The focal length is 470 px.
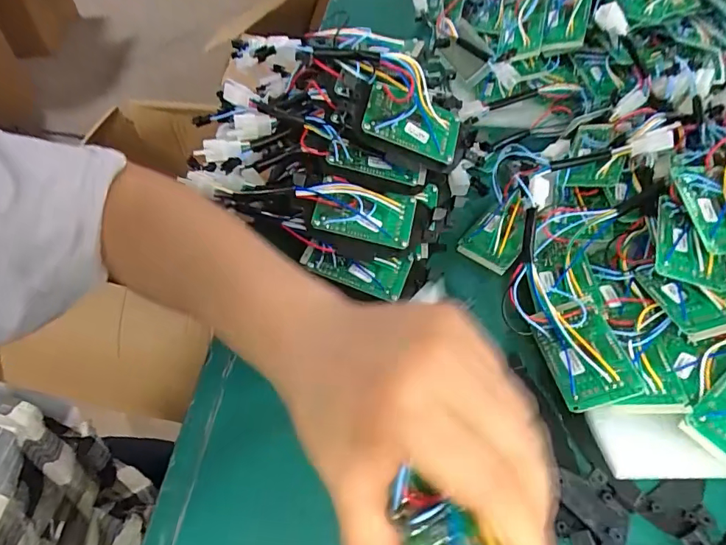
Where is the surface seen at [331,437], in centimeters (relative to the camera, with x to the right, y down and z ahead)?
(-1.2, 6.4, 18.3)

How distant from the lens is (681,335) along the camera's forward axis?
0.337 m

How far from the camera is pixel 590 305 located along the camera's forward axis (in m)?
0.349

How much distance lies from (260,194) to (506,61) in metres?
0.307

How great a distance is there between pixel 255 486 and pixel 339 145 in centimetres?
25.7

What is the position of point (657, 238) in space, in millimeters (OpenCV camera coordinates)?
(219, -25, 348)

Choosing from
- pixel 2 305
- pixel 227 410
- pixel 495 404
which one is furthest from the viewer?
pixel 227 410

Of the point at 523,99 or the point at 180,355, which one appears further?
the point at 180,355

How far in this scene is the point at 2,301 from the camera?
0.271m

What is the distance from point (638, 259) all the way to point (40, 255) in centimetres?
42.5

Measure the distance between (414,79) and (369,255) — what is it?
0.153 meters

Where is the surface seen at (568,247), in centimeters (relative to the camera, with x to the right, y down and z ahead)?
(17.1, -2.1, 39.1)

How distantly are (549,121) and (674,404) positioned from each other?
314 mm

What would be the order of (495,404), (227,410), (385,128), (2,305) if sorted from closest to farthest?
(495,404), (2,305), (227,410), (385,128)

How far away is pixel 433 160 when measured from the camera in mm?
371

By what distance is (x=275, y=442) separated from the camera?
31.0 cm

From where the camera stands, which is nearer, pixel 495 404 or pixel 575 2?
pixel 495 404

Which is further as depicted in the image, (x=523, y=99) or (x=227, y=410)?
(x=523, y=99)

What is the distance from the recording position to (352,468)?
174 mm

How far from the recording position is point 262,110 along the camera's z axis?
1.379 feet

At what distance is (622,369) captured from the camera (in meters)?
0.317

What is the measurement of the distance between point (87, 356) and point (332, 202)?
57.5cm

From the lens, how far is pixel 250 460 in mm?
308
